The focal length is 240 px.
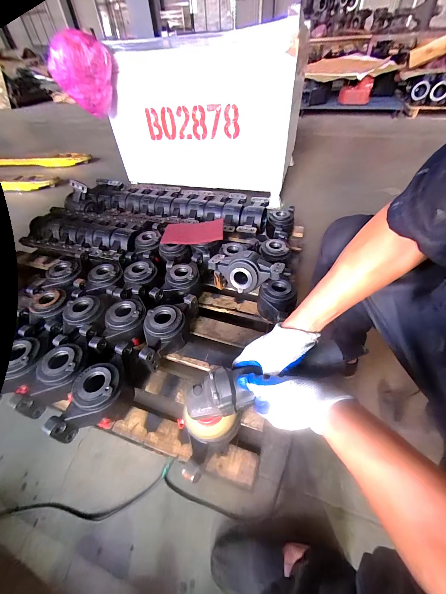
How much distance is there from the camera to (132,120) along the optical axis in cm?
125.8

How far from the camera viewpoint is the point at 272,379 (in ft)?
1.093

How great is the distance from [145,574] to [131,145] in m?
1.700

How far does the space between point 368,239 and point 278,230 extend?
0.636 m

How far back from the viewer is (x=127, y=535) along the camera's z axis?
0.498 meters

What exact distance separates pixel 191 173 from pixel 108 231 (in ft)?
2.858

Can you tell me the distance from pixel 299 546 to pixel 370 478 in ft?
1.180

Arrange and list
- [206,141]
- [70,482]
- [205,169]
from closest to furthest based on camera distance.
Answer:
[70,482]
[206,141]
[205,169]

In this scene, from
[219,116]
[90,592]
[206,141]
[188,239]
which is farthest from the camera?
[206,141]

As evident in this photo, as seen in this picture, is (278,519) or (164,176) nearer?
(278,519)

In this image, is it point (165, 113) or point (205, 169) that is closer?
point (165, 113)

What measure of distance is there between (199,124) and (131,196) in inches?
20.36

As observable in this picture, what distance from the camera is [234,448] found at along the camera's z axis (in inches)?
19.93

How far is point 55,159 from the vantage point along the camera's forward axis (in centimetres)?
201.0

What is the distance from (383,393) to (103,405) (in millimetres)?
699

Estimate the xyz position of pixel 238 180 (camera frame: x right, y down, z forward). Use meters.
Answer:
(0.115, -0.841, 1.720)

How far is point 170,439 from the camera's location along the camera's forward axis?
52.9 centimetres

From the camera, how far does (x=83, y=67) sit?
1022 mm

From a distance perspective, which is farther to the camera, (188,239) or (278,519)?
(188,239)

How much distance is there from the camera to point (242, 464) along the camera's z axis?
1.595 ft

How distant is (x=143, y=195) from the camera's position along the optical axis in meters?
1.175

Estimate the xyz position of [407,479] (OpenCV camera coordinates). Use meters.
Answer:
(0.147, 0.146, 0.190)

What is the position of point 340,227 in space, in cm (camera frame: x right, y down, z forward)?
(21.3, -12.5, 43.1)
